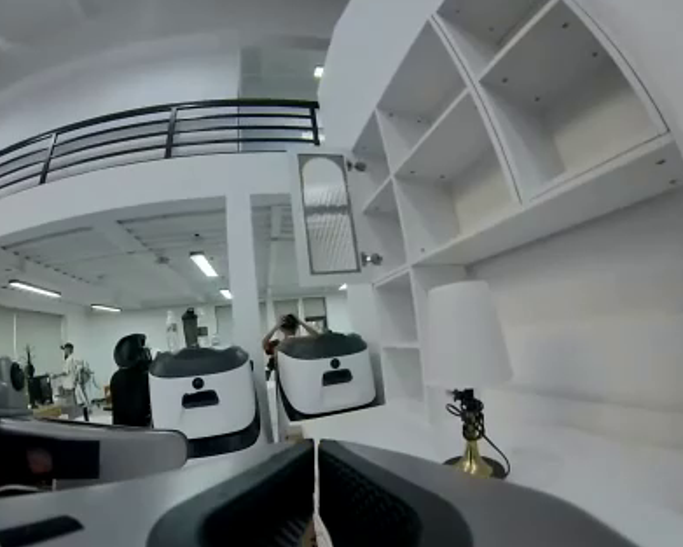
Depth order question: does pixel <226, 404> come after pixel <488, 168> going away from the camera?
Yes.
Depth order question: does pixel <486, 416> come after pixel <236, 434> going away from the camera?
No.
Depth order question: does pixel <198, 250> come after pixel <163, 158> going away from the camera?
Yes.
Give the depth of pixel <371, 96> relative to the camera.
1549 millimetres.
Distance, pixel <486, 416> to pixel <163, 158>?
3183 millimetres.
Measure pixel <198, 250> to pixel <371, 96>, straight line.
2971 millimetres.
